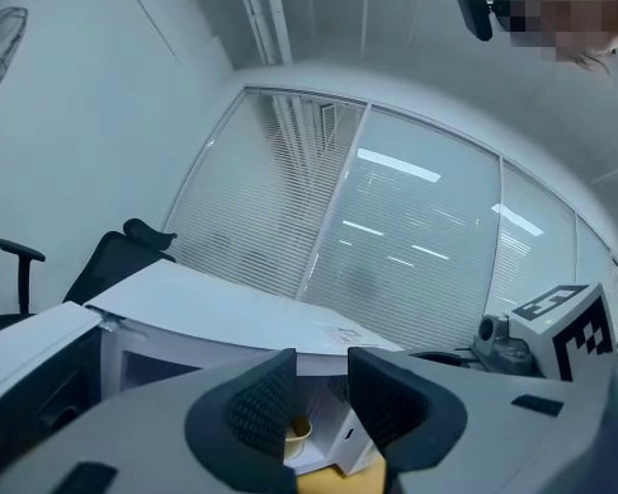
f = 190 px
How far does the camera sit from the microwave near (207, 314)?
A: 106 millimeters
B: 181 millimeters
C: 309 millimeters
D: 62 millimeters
B

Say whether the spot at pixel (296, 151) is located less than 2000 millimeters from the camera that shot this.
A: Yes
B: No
A

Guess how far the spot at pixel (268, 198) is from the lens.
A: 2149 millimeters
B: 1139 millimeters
B

